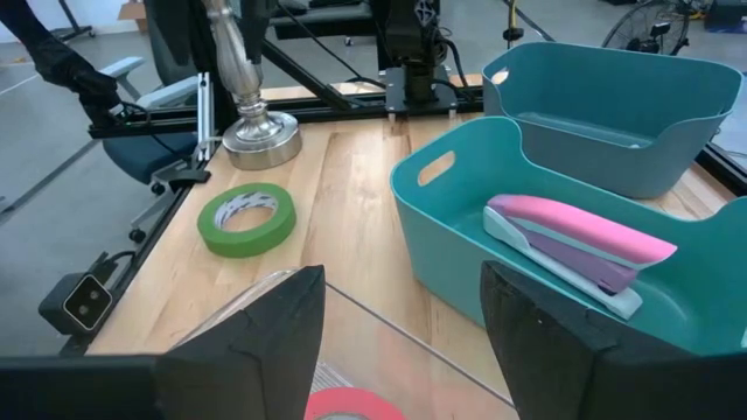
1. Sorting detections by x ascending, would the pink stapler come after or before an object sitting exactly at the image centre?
After.
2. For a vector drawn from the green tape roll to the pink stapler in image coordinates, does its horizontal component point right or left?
Right.
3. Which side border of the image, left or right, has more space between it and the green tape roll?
Right.
